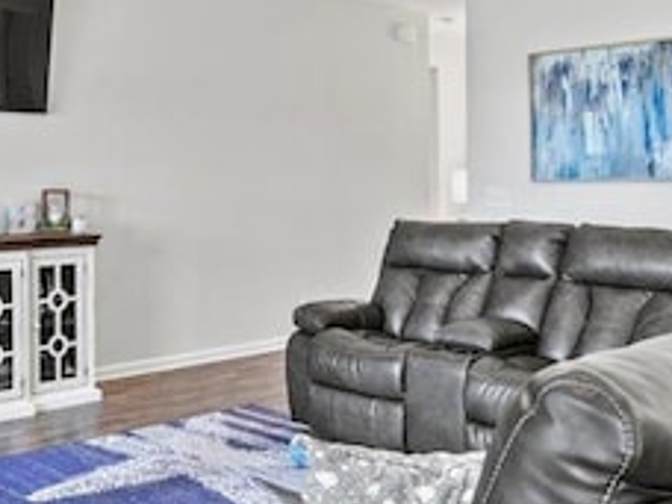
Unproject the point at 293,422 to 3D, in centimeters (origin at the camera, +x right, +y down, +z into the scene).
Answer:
(-22, 80, 455)

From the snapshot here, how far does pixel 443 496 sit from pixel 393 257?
3.55 m

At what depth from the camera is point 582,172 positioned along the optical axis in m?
5.35

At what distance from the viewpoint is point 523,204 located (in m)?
5.64

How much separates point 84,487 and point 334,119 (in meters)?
3.99

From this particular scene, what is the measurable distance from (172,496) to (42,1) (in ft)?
9.64

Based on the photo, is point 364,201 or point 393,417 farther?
point 364,201

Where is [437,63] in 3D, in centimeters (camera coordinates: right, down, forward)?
(89, -173, 863)

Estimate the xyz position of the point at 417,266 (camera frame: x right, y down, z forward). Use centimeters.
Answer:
(38, 6, 478)

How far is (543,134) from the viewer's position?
5495mm

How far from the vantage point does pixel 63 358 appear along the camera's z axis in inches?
197

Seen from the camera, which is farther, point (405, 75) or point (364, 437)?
point (405, 75)

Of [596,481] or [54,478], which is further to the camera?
[54,478]

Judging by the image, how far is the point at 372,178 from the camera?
288 inches

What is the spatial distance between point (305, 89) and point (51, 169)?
2142 mm

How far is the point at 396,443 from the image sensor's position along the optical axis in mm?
4024

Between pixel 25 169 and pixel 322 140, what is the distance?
243 cm

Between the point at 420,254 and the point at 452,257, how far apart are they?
0.60 feet

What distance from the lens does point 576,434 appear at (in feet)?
3.37

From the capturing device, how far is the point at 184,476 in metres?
3.76

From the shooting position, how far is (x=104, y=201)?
5.55 metres

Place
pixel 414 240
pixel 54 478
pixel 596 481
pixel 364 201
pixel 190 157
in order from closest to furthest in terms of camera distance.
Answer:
pixel 596 481
pixel 54 478
pixel 414 240
pixel 190 157
pixel 364 201

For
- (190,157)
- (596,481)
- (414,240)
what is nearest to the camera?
(596,481)
